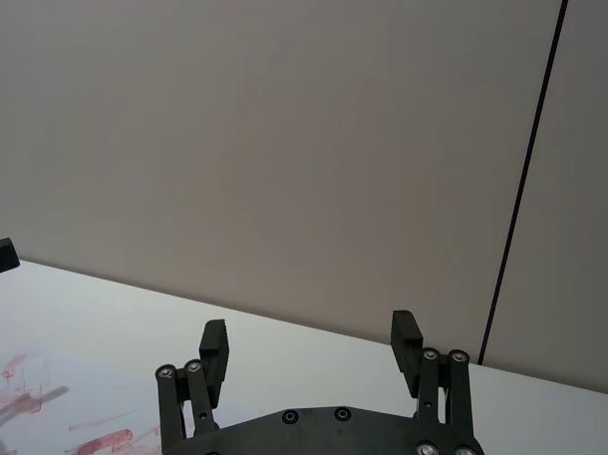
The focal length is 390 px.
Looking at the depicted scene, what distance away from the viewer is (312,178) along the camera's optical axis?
45.8 cm

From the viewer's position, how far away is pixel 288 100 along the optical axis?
441 mm

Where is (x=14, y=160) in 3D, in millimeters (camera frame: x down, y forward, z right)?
(-95, 550, -412)

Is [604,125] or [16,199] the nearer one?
[604,125]

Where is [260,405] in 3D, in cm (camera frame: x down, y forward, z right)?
(16.5, 36.2, -4.0)

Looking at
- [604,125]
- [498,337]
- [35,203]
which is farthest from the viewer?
[35,203]

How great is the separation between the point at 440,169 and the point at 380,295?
16.3cm

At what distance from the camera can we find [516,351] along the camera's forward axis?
448 mm

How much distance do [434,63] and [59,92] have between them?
45.7cm

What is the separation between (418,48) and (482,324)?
31.1 cm

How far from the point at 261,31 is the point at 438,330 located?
0.397 metres

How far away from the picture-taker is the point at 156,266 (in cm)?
54.4

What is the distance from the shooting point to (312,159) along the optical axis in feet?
1.483

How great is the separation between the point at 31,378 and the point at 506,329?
19.87 inches

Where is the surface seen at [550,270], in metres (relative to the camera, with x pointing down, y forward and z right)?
(0.046, 0.415, 0.263)

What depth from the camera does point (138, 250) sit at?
0.546 meters

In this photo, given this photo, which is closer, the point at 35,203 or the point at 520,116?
the point at 520,116

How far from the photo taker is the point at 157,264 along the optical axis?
1.779ft

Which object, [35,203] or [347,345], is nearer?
[347,345]

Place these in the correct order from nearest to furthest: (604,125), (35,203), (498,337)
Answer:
(604,125) < (498,337) < (35,203)

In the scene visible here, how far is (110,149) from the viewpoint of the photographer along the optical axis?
518 millimetres

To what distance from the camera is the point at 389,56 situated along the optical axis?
15.72 inches

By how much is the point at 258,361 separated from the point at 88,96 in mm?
392
